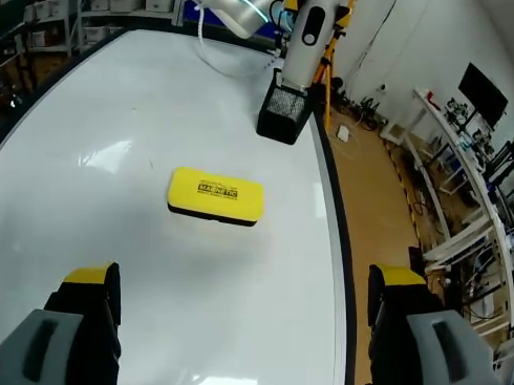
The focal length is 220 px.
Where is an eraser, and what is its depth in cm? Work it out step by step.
Pixel: (215, 194)
Edges: (168, 186), (263, 207)
Apparent size = sqrt((263 - 168)^2 + (207 - 186)^2) = 97 px
True size ≈ 11.5 cm
Distance = focal length * true size / apparent size = 220 * 11.5 / 97 = 26.1 cm
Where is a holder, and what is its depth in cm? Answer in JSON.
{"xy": [283, 112], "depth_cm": 34.2}
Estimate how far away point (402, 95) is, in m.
2.299
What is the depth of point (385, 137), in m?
2.233
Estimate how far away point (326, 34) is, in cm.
23.3
